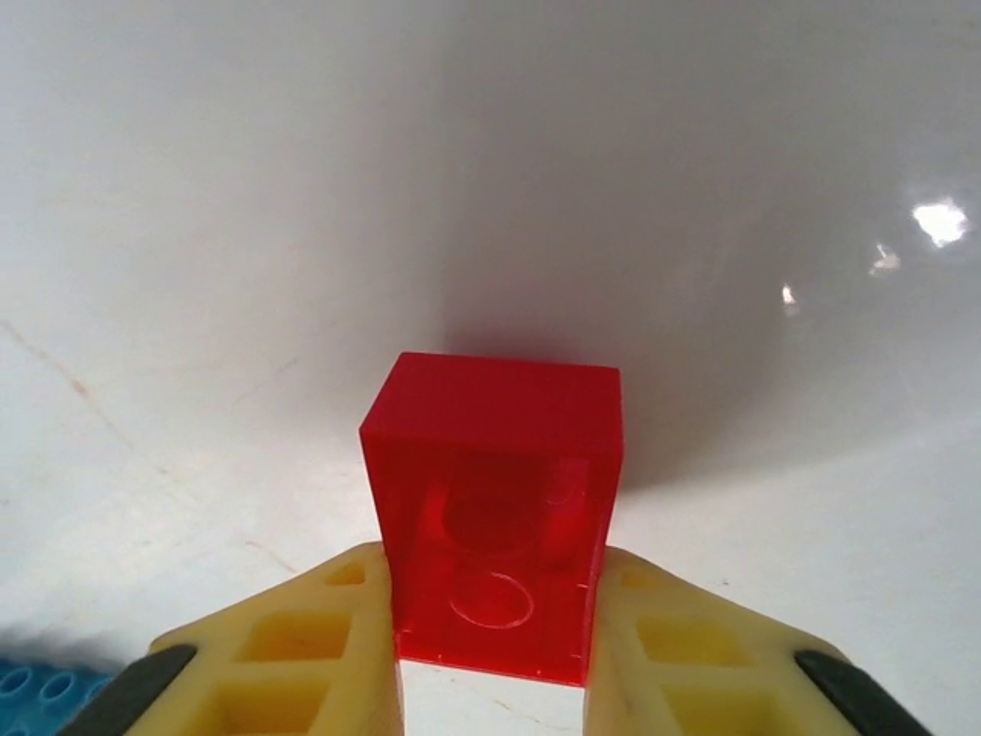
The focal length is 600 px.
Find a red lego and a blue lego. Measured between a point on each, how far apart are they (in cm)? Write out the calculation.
Red lego: at (495, 456), depth ~ 7.3 cm
Blue lego: at (42, 696), depth ~ 17.0 cm
Gap across the image ~ 15.3 cm
Depth gap = 17.0 - 7.3 = 9.7 cm
Total distance = sqrt(gap across the image**2 + depth gap**2) = sqrt(15.3**2 + 9.7**2) = 18.1 cm
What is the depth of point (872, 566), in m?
0.102
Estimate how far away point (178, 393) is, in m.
0.114
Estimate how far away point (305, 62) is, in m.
0.079
